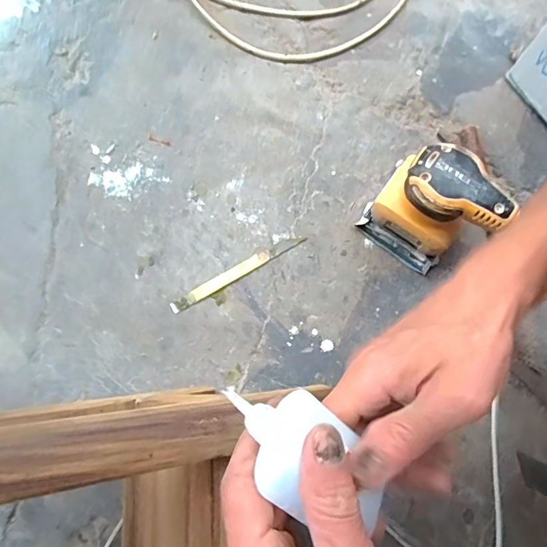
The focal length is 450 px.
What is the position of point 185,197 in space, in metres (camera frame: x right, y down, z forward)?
(-0.111, -0.096, 0.562)

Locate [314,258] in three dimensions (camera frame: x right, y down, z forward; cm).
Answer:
(5.0, -1.8, 54.8)

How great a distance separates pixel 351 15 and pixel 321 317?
0.424 m

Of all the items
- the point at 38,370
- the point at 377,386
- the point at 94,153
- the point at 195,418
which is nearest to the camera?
the point at 377,386

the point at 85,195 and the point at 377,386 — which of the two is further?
the point at 85,195

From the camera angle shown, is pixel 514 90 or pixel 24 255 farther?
pixel 514 90

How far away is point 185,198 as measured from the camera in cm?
56.1

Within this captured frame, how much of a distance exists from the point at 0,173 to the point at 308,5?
1.538 feet

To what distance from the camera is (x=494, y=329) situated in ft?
0.756

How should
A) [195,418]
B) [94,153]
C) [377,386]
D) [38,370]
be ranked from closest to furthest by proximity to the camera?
[377,386] < [195,418] < [38,370] < [94,153]

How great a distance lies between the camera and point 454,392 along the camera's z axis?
21.5 cm

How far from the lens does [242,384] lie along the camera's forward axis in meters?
0.513

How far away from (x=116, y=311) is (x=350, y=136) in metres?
0.368

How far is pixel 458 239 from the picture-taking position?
55.2cm

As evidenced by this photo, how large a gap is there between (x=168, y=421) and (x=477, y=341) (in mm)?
179

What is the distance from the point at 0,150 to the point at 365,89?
0.478 metres

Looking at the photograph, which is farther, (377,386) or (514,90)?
(514,90)

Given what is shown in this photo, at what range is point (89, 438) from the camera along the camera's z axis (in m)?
0.237

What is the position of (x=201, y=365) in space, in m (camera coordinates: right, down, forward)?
(-0.084, 0.108, 0.519)

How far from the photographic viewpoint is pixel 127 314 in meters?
0.527

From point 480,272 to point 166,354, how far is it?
373 mm

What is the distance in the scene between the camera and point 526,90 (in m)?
0.579

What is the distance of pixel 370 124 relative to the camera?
58.7 cm
